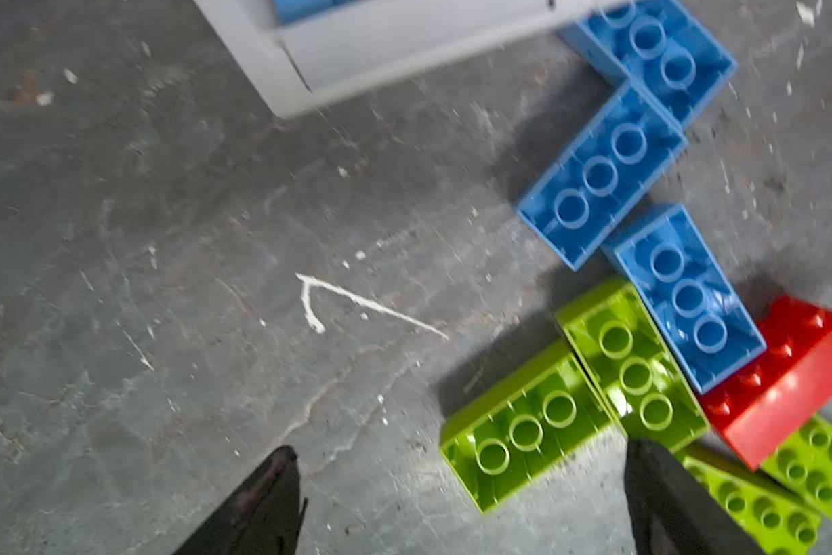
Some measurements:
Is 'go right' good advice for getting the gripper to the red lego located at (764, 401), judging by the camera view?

Yes.

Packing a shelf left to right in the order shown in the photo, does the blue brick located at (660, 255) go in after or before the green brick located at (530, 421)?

After.

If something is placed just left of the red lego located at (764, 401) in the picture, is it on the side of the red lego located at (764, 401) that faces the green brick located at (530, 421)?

Yes.

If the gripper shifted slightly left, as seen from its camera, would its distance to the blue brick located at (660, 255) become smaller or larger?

Larger.

